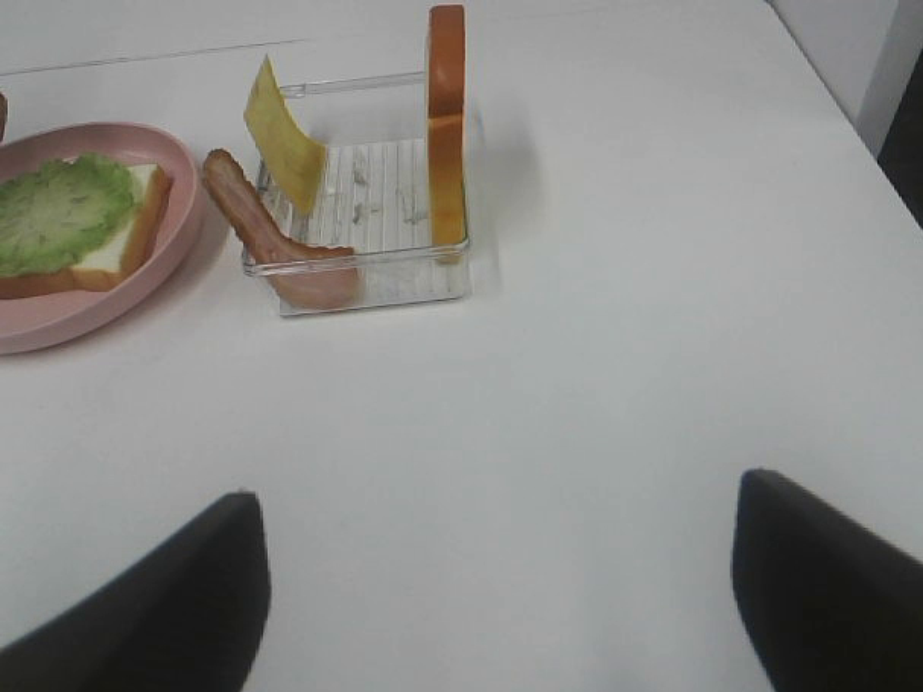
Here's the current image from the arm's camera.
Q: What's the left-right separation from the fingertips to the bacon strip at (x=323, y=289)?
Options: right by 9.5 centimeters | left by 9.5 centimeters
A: left by 9.5 centimeters
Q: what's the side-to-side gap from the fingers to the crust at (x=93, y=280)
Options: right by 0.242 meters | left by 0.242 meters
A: left by 0.242 meters
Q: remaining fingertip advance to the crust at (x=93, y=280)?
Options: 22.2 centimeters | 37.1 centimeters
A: 37.1 centimeters
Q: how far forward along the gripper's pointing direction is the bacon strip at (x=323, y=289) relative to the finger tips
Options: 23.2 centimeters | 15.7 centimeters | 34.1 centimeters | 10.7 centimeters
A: 34.1 centimeters
